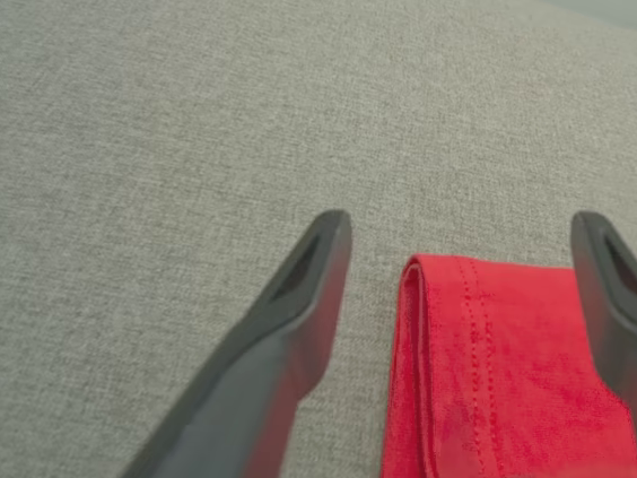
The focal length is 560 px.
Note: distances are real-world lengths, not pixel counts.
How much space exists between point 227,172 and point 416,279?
0.241ft

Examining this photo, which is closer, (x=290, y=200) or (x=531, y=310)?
(x=531, y=310)

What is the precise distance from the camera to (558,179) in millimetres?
212

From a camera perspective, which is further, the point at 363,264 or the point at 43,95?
the point at 43,95

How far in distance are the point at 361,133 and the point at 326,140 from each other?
0.015 meters

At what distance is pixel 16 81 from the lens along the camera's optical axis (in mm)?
208

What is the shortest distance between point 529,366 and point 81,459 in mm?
112

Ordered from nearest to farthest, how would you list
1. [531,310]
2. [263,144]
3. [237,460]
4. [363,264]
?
1. [237,460]
2. [531,310]
3. [363,264]
4. [263,144]

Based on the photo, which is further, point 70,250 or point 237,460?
point 70,250

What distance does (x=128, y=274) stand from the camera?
169 millimetres

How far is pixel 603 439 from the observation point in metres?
0.142

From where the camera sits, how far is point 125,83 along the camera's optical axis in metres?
0.214

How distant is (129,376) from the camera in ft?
0.503

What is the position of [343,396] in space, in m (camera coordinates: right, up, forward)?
(0.007, -0.043, 0.155)

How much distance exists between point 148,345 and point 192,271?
0.024m

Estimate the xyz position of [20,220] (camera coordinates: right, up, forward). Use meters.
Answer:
(-0.083, 0.006, 0.175)

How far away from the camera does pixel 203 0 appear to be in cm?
25.6

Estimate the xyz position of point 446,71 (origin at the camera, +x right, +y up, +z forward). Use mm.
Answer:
(59, 79, 248)

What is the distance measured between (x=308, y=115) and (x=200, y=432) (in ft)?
0.534

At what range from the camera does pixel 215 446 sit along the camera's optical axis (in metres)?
0.067

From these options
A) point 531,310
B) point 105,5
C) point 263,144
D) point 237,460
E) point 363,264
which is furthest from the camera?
point 105,5

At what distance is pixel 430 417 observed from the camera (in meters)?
0.138

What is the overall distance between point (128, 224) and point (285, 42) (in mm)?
112
